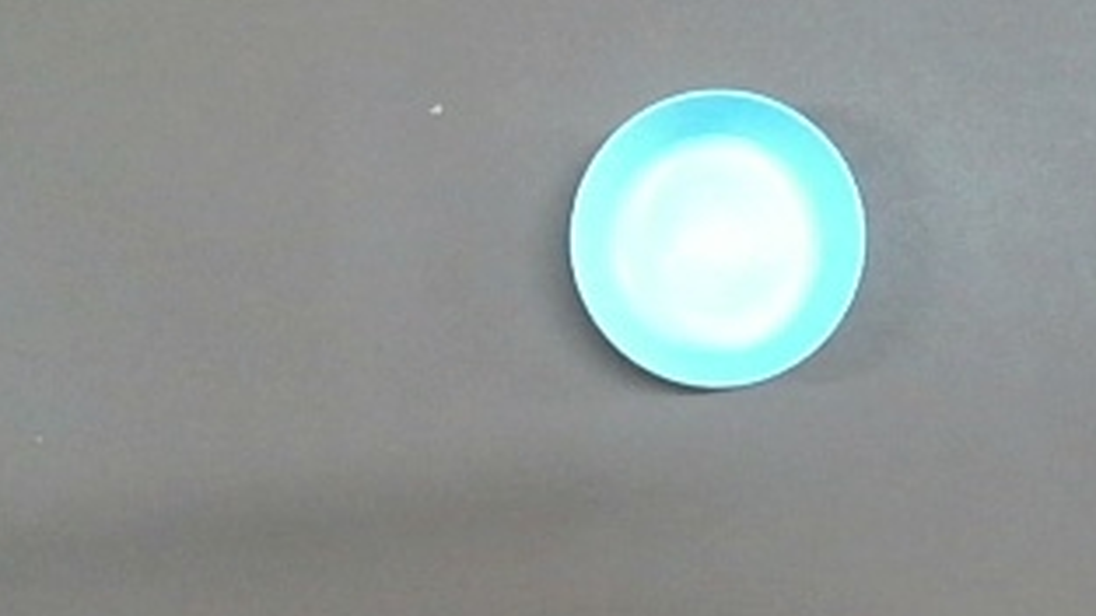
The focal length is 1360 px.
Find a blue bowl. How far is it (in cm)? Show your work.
Position in the image: (719, 208)
Endpoints: (717, 92), (717, 386)
Size in the image = 386 - 92 = 294 px
Actual size ≈ 12.3 cm
Distance from the camera = focal length · actual size / size in the image = 1360 · 12.3 / 294 = 56.9 cm
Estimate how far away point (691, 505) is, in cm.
60.8
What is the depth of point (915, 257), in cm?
59.3
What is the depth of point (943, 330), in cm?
59.7
